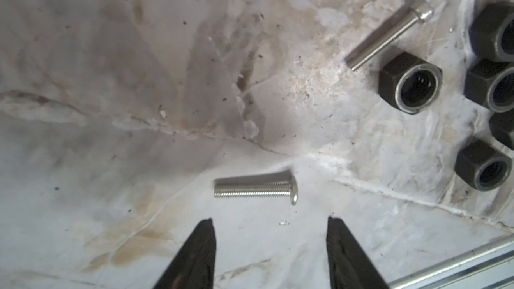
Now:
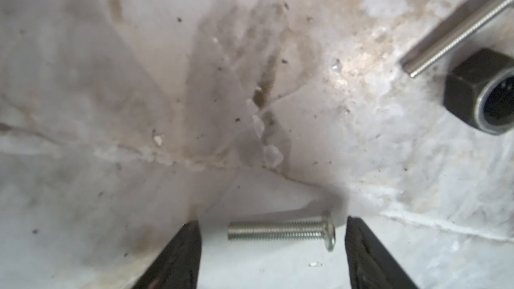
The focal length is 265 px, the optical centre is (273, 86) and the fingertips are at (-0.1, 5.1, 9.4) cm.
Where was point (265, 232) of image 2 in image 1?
[244, 194]
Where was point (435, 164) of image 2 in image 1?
[375, 140]
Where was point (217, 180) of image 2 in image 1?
[207, 148]
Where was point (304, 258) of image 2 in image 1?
[275, 218]
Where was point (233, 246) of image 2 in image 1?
[217, 205]
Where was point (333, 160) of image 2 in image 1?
[297, 134]
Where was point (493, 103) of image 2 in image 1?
[413, 92]
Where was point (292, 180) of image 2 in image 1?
[266, 150]
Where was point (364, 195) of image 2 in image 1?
[321, 164]
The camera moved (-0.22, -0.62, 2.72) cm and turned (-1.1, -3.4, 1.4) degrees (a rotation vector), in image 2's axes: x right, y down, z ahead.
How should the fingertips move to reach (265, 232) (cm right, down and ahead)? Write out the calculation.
Match in image 1: (244, 194)
Lens distortion: small
Without the rotation = (244, 194) rotated by (1.1, 3.4, -1.4) degrees = (263, 188)
Disparity in y = 188 - 232 = -44 px
Pixels from centre = 188 - 86 = 102 px
Depth = (focal length × move down - pixels from centre × move ahead) / disparity = (265 × (-0.62) - 102 × 2.72) / (-44) = (-164.3 - 277.44) / (-44) = -441.74 / (-44) = 10.0 cm
Right of the camera ≈ -0.3 cm
Down from the camera ≈ 5.1 cm
From the fingertips = (right, down, depth) - fingertips = (-0.3, 5.1, 10.0) - (-0.1, 5.1, 9.4) = (-0.2, 0.0, 0.6) cm
Between the fingers? maybe
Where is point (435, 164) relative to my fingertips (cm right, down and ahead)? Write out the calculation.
Match in image 1: (375, 140)
Lens distortion: small
Without the rotation = (375, 140) rotated by (1.1, 3.4, -1.4) degrees = (394, 133)
Disparity in x = 394 - 435 = -41 px
Pixels from centre = 394 - 273 = 121 px
Depth = (focal length × move right - pixels from centre × move ahead) / disparity = (265 × (-0.22) - 121 × 2.72) / (-41) = (-58.3 - 329.12) / (-41) = -387.42 / (-41) = 9.4 cm
Right of the camera ≈ 5.8 cm
Down from the camera ≈ 2.6 cm
From the fingertips = (right, down, depth) - fingertips = (5.8, 2.6, 9.4) - (-0.1, 5.1, 9.4) = (5.9, -2.5, 0.0) cm
Between the fingers? no
